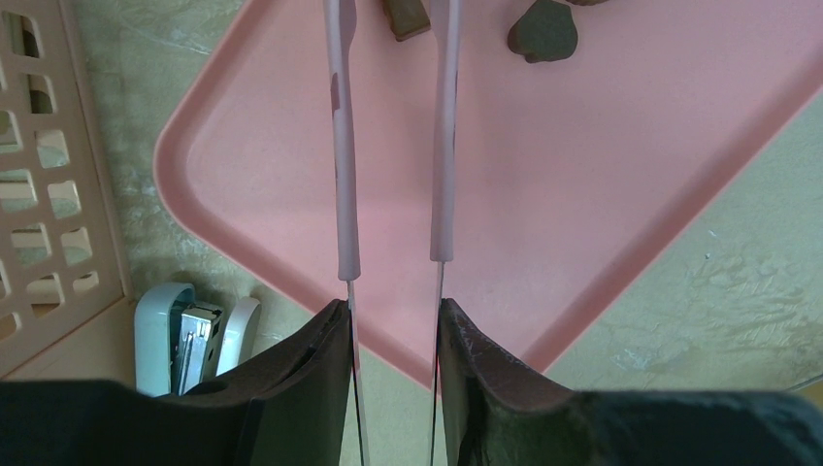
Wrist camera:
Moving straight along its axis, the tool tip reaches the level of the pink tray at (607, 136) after 9.0 centimeters.
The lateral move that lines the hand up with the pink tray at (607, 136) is 9.9 centimeters right.
